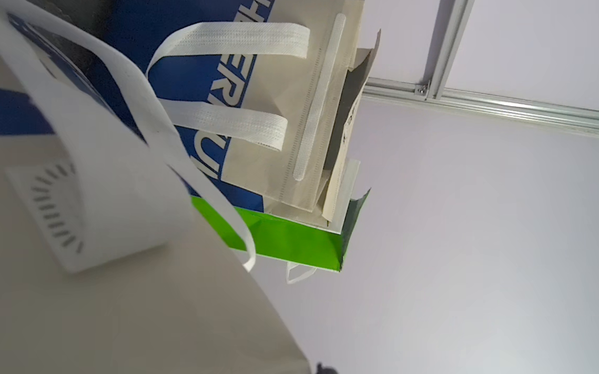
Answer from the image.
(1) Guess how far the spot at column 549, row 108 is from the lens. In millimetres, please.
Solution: About 773 millimetres.
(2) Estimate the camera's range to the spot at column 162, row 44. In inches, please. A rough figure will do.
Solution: About 12 inches.
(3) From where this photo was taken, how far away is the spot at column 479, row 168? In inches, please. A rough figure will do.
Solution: About 31 inches.
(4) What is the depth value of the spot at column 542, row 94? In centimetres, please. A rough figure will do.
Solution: About 76 centimetres.
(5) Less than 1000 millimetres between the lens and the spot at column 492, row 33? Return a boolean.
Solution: True
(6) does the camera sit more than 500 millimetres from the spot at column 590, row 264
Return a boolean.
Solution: True
